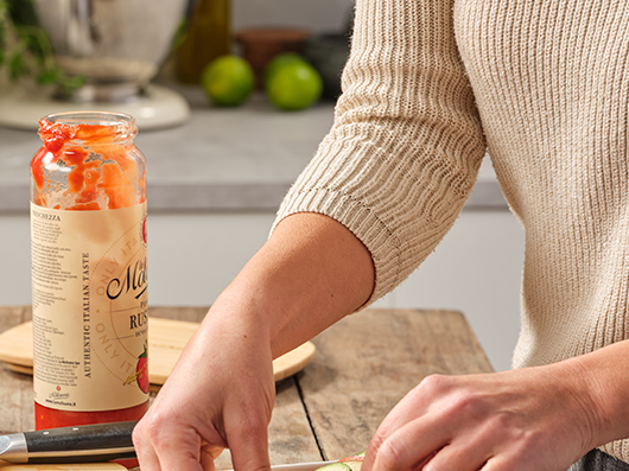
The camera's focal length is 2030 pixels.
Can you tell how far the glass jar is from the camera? 115.0 cm
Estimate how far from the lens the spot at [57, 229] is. 114.9 cm
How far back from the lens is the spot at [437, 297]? 189.4 cm
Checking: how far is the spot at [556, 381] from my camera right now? 104.8 cm
